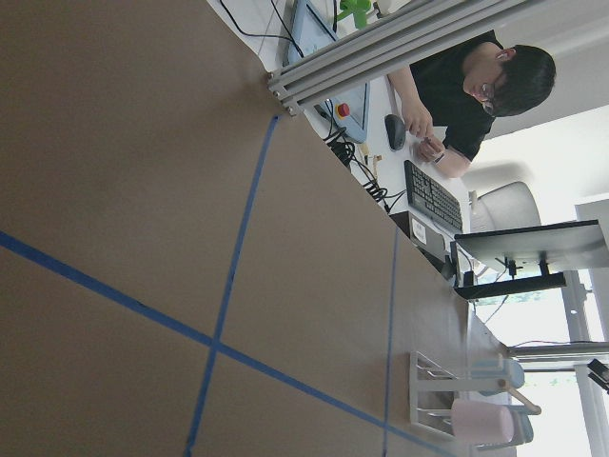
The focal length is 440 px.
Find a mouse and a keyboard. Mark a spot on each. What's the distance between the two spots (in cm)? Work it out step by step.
Mouse: pixel (394, 124), depth ≈ 126.0 cm
Keyboard: pixel (428, 197), depth ≈ 139.0 cm
Gap in the image plane ≈ 24.0 cm
Depth gap = 139.0 − 126.0 = 13.0 cm
Distance = √(gap in the image plane² + depth gap²) = √(24.0² + 13.0²) = 27.3 cm
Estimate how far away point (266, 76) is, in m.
0.65
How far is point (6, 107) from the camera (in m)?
0.35
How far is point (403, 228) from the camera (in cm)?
109.2
